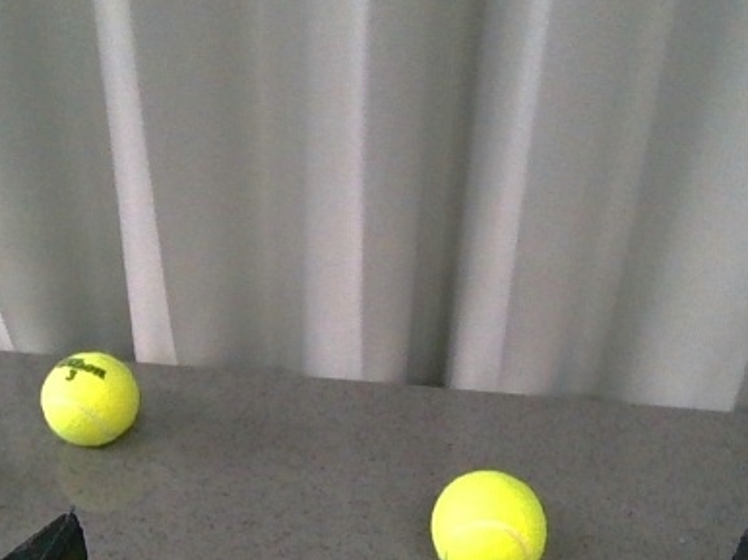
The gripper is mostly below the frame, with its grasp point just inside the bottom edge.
Is the tennis ball at (489, 522) less than 200 millimetres from the gripper's fingertips? Yes or no?

no

